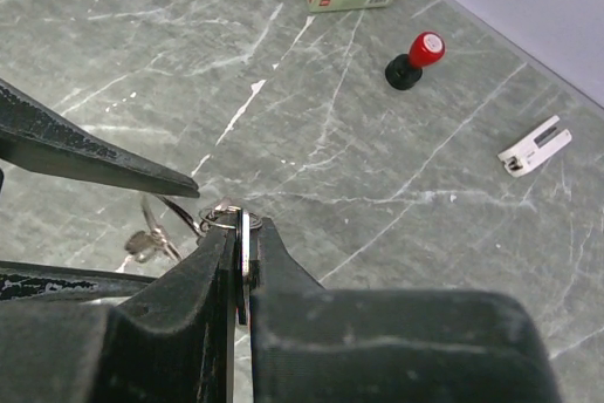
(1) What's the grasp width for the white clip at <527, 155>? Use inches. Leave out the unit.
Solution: 1.4
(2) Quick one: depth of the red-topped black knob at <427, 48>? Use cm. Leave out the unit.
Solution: 50.2
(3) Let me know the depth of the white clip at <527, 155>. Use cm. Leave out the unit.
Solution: 55.1
